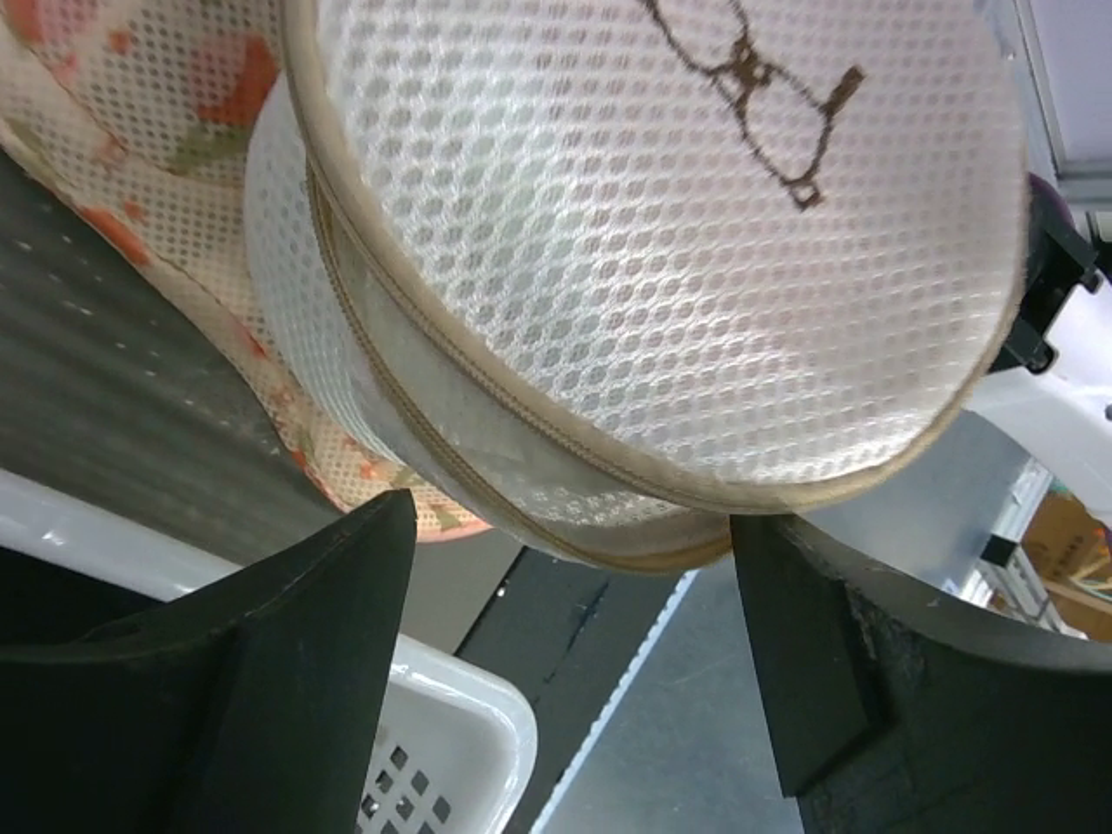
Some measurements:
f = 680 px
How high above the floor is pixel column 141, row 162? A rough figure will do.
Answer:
It's 0.03 m up.
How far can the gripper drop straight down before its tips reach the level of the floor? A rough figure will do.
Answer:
The drop is 0.16 m.
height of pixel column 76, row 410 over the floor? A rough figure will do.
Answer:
Its height is 0.00 m.
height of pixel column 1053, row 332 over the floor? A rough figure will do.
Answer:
Its height is 0.16 m.
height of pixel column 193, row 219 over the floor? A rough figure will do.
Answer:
Its height is 0.03 m.
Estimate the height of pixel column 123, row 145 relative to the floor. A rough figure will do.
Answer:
It's 0.03 m up.
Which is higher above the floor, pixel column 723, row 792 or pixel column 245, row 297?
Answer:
It's pixel column 245, row 297.
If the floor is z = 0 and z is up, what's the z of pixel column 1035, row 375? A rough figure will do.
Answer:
It's 0.16 m up.
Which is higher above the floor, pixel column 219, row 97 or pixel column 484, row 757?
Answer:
It's pixel column 484, row 757.
